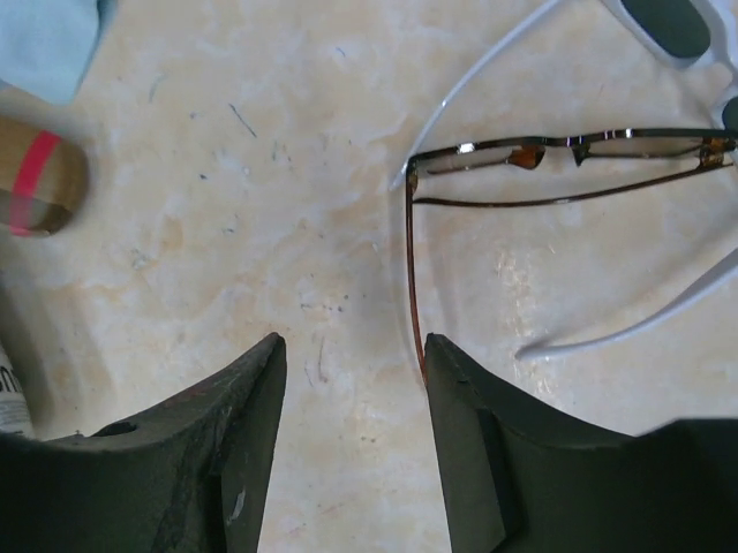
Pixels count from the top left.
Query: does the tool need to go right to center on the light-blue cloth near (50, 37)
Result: No.
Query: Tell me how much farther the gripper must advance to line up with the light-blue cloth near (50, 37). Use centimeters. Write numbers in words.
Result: Nineteen centimetres.
